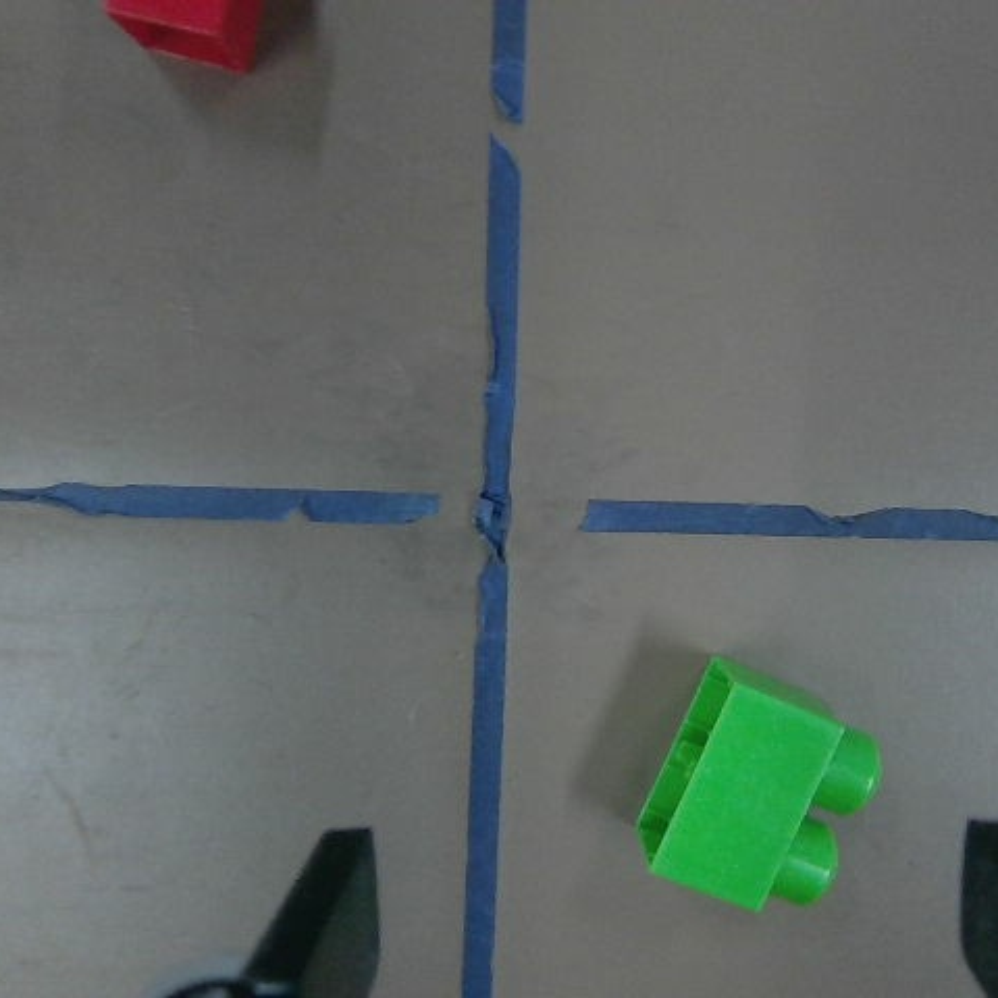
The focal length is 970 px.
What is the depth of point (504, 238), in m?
0.270
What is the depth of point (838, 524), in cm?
28.7
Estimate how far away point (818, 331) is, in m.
0.281
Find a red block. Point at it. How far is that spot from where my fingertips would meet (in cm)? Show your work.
Where the fingertips would meet: at (663, 847), depth ≈ 16.0 cm
Red block: at (175, 30), depth ≈ 24.9 cm
Forward = object depth - fingertip depth = 24.9 - 16.0 = 8.9 cm
Right of the fingertips ≈ -12.0 cm
Down from the fingertips ≈ -17.9 cm
Total distance = √(forward² + right² + down²) = √(8.9² + (-12.0)² + (-17.9)²) = 23.3 cm
